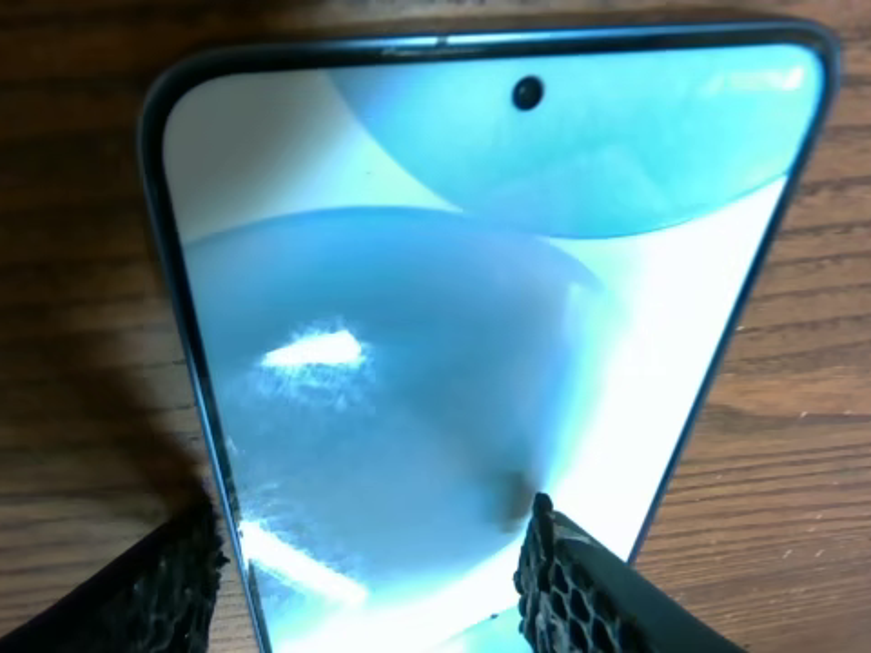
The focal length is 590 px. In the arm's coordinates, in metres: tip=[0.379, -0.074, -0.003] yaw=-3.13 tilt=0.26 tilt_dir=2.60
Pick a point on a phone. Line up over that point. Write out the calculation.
Phone: pixel (467, 211)
Spot straight below the gripper: (367, 520)
Offset right in the image ≈ 0.012 m
Offset up in the image ≈ 0.055 m
Image right, in the arm's axes = (cos(yaw), sin(yaw)) = (cos(-3.13), sin(-3.13)) = (-1.000, -0.012)
Image up, in the arm's axes = (-sin(yaw), cos(yaw)) = (0.012, -1.000)
Move = offset right · image right + offset up · image up = 0.012 · (-1.000, -0.012) + 0.055 · (0.012, -1.000) = (-0.011, -0.055) m
New position = tip + move = (0.379, -0.074) + (-0.011, -0.055) = (0.368, -0.129) m
Distance to move = √((-0.011)² + (-0.055)²) = 0.056 m
Lined up to begin with (within 0.02 m)? 0.056 ≥ 0.02, so no
